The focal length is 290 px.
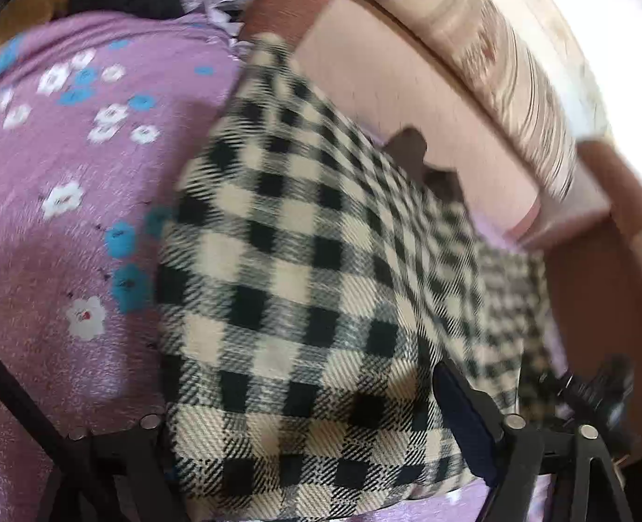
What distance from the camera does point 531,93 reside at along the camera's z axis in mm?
398

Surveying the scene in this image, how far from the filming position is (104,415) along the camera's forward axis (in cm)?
7.4

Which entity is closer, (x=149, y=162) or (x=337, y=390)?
(x=337, y=390)

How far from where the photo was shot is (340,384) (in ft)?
0.309

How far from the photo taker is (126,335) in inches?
3.78

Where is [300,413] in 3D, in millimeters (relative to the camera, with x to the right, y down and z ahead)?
(-7, 50, 85)

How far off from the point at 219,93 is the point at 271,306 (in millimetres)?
225

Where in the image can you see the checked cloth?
[288, 298]

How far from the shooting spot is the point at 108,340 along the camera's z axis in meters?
0.090

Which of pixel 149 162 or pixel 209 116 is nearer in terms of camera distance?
pixel 149 162

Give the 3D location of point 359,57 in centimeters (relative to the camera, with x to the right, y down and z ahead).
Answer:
(5.3, -30.1, 34.4)

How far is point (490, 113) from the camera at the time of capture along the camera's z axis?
0.413 metres

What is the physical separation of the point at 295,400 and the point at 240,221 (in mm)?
63

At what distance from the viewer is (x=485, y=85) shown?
36.1 cm

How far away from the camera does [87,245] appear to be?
101 millimetres

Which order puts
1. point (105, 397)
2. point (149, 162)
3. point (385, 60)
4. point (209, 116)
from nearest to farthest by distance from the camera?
point (105, 397) → point (149, 162) → point (209, 116) → point (385, 60)

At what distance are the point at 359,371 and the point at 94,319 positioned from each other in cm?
11.0

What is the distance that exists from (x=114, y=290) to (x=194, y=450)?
7.8cm
